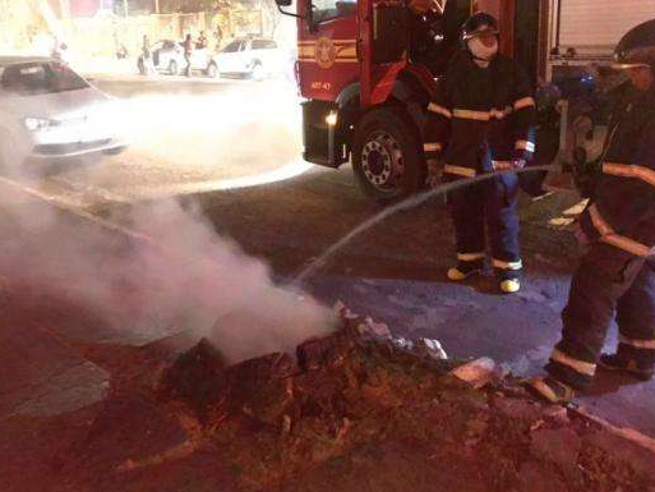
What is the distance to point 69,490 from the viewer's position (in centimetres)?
287

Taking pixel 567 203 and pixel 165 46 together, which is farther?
pixel 165 46

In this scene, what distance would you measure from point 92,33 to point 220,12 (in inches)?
463

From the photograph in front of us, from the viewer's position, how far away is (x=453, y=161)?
4.90 metres

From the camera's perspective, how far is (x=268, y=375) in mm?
3226

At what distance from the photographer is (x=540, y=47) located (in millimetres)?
6191

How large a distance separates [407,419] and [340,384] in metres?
0.35

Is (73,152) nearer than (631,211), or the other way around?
(631,211)

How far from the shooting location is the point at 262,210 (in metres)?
7.18

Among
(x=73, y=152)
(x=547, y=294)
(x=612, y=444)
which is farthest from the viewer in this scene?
(x=73, y=152)

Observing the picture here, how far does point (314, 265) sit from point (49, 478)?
114 inches

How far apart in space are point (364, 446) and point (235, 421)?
23.8 inches

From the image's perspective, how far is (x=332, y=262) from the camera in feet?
18.2

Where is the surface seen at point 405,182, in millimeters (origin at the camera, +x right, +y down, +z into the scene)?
(773, -633, 6871)

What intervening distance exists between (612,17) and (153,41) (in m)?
33.8

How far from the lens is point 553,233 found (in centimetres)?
601

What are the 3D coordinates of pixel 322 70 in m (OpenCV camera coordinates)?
(-0.06, -1.91, 7.53)

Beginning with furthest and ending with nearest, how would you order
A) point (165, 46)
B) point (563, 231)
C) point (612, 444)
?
point (165, 46), point (563, 231), point (612, 444)

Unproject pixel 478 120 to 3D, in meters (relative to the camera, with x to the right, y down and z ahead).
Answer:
(1.03, -0.86, 4.73)

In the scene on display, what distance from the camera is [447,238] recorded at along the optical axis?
6.07 m

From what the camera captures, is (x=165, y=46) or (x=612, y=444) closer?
(x=612, y=444)

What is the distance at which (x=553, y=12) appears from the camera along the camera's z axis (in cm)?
608

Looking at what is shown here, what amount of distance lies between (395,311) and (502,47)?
9.80 ft
